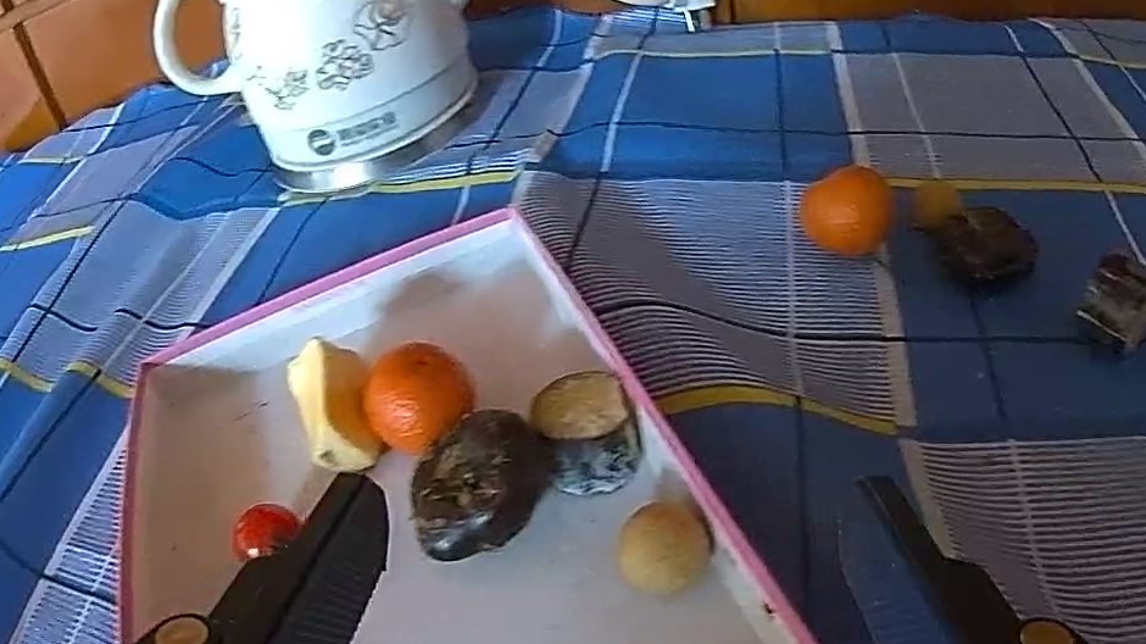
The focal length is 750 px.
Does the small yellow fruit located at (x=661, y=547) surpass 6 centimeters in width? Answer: No.
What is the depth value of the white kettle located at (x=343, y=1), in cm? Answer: 37.6 centimeters.
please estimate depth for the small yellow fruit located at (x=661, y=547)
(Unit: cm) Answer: 19.7 centimeters.
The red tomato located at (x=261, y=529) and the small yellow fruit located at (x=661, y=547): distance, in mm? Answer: 130 millimeters.
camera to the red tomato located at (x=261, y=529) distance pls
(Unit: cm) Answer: 21.8 centimeters.
